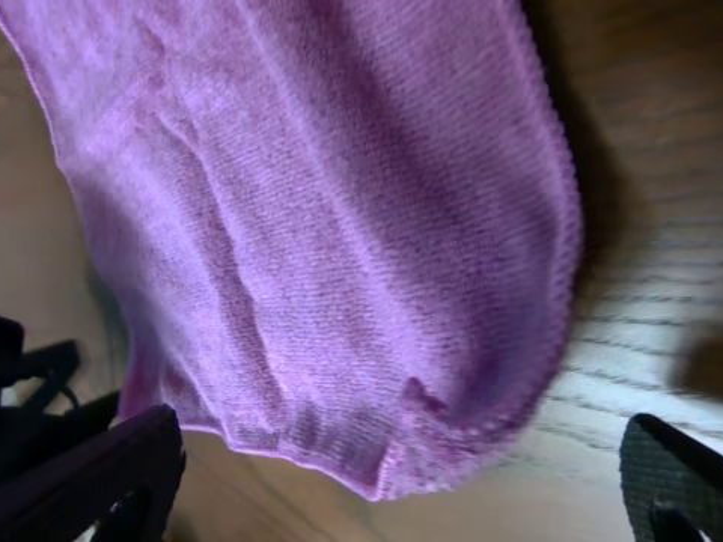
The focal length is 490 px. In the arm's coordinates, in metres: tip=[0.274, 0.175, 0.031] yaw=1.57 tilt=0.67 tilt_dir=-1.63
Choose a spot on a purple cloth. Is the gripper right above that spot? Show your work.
Purple cloth: pixel (309, 145)
Spot straight below the gripper: (481, 373)
Error right in the picture ~ -0.058 m
Error up in the picture ~ 0.048 m
Picture right, in the arm's axes = (cos(yaw), sin(yaw)) = (cos(1.57), sin(1.57)) = (0.001, 1.000)
Picture up, in the arm's axes = (-sin(yaw), cos(yaw)) = (-1.000, 0.001)
Move = error right * picture right + error up * picture up = -0.058 * (0.001, 1.000) + 0.048 * (-1.000, 0.001) = (-0.048, -0.058) m
New position = tip + move = (0.274, 0.175) + (-0.048, -0.058) = (0.226, 0.117) m
Distance to move = sqrt((-0.048)**2 + (-0.058)**2) = 0.075 m
Lined up (within 0.02 m)? 0.075 >= 0.02, so no
